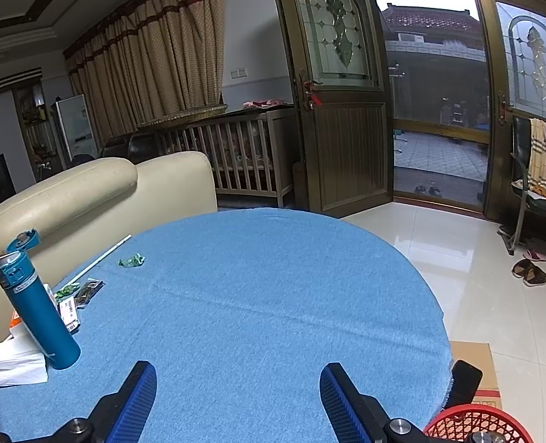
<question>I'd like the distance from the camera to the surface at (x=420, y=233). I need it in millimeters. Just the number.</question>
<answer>1997</answer>
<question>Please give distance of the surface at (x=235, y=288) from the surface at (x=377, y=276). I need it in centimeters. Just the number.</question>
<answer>27</answer>
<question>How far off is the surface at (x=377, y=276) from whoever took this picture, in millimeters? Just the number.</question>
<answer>550</answer>
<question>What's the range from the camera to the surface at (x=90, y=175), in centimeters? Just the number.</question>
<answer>75</answer>
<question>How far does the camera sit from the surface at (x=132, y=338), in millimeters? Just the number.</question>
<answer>439</answer>
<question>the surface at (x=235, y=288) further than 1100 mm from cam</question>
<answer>No.</answer>
